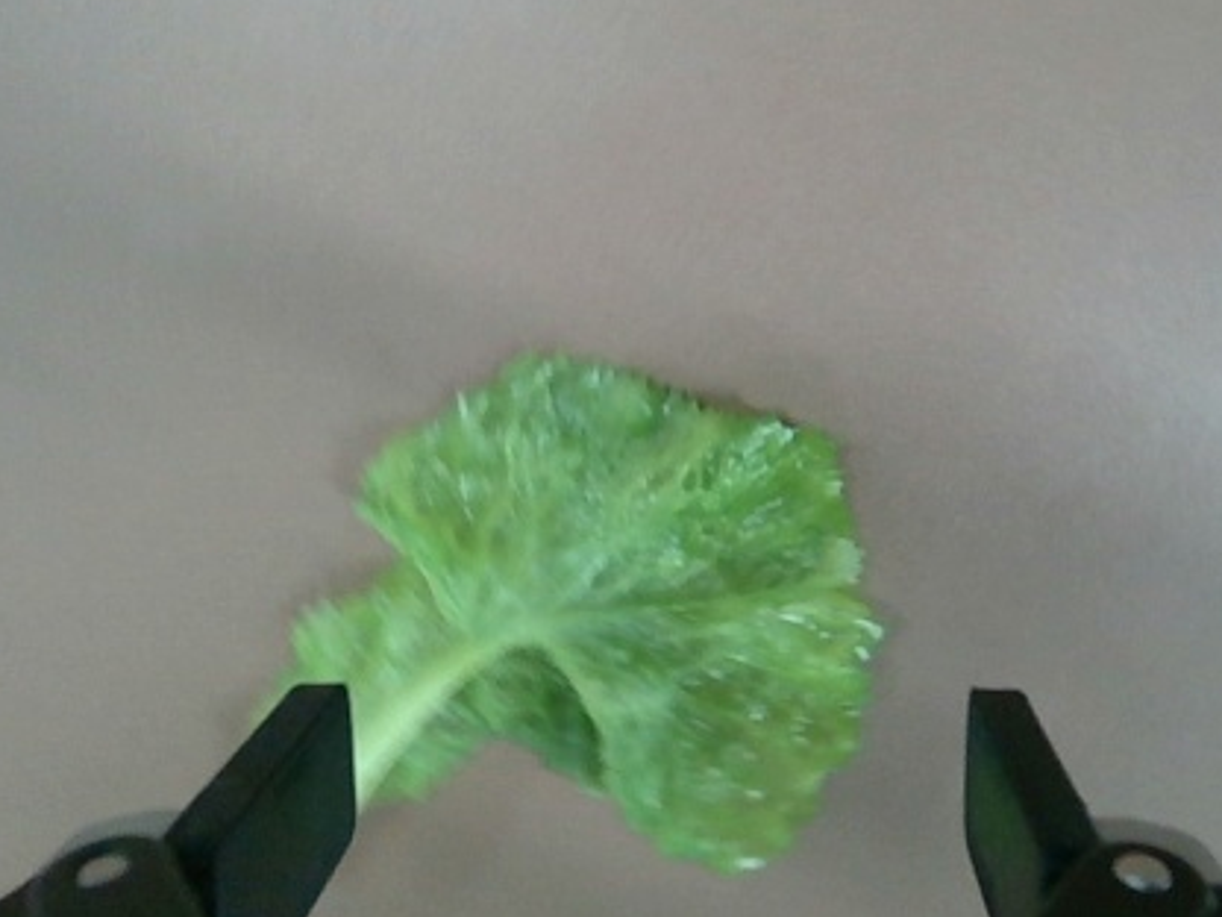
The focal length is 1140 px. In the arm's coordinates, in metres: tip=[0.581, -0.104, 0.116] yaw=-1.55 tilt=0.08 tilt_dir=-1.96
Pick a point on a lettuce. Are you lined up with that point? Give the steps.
Lettuce: at (618, 615)
Where the gripper would land: (652, 535)
Offset right in the image ≈ -0.008 m
Offset up in the image ≈ -0.018 m
Image right, in the arm's axes = (cos(yaw), sin(yaw)) = (cos(-1.55), sin(-1.55)) = (0.021, -1.000)
Image up, in the arm's axes = (-sin(yaw), cos(yaw)) = (1.000, 0.021)
Move = offset right × image right + offset up × image up = -0.008 × (0.021, -1.000) + (-0.018) × (1.000, 0.021) = (-0.018, 0.008) m
Target = tip + move = (0.581, -0.104) + (-0.018, 0.008) = (0.563, -0.096) m
Distance to move = √((-0.018)² + 0.008²) = 0.01970 m
Lined up (within 0.02 m)? 0.01970 < 0.02, so yes
